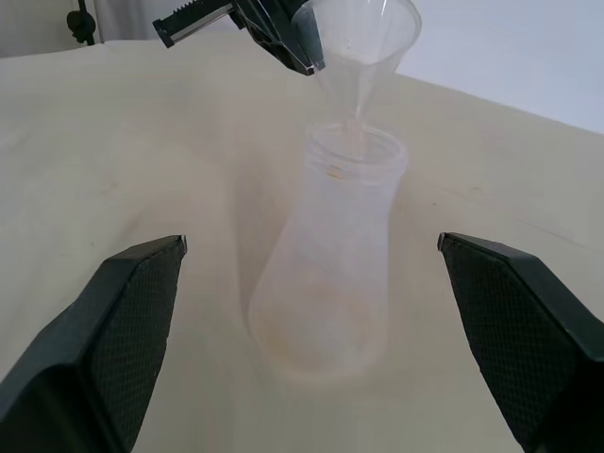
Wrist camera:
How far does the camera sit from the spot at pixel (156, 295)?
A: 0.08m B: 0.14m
A
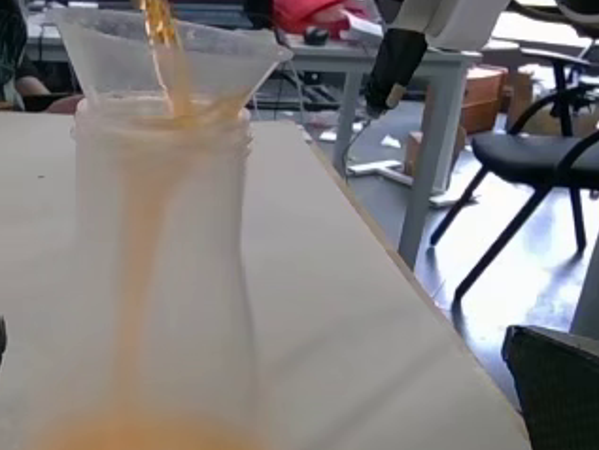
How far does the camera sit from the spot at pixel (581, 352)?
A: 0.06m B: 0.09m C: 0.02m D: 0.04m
B
